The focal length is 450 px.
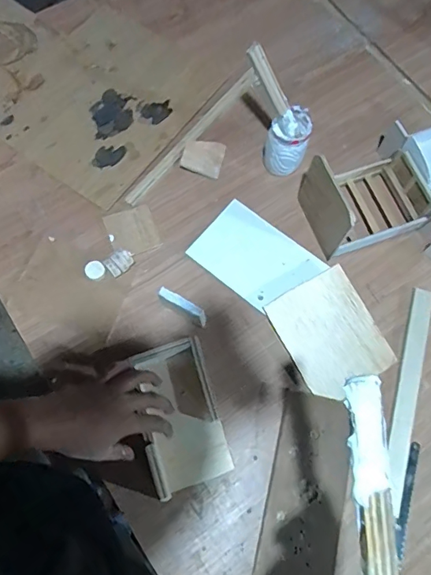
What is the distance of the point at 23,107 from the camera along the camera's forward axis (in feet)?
2.516

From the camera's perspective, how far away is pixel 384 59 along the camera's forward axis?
0.841m

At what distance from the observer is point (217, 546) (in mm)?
569

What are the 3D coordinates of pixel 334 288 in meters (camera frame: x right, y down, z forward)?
(0.173, 0.001, 0.657)

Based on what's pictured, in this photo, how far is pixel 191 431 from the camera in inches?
23.32

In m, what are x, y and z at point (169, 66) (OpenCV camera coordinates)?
(-0.082, -0.394, 0.810)

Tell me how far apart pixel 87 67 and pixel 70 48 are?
58 millimetres

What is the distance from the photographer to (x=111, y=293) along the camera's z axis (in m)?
0.666

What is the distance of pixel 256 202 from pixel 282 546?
1.601 feet

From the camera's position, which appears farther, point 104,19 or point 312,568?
point 104,19

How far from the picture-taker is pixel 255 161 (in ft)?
2.472

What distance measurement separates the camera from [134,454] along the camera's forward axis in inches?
21.49

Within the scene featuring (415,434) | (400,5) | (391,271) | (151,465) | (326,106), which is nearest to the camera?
(151,465)

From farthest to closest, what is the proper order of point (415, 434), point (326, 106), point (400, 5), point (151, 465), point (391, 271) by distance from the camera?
point (400, 5) → point (326, 106) → point (391, 271) → point (415, 434) → point (151, 465)

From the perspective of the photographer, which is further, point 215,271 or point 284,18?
point 284,18

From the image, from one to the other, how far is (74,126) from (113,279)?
0.939ft

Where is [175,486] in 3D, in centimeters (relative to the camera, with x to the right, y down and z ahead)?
(-5.2, 25.7, 58.6)

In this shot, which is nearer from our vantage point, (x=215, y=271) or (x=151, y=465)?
(x=151, y=465)

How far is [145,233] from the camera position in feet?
2.288

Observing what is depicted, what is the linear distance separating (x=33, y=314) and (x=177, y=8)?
618mm

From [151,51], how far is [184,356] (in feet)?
1.814

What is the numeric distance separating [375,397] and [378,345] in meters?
0.394

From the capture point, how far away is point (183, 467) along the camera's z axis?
58.8cm
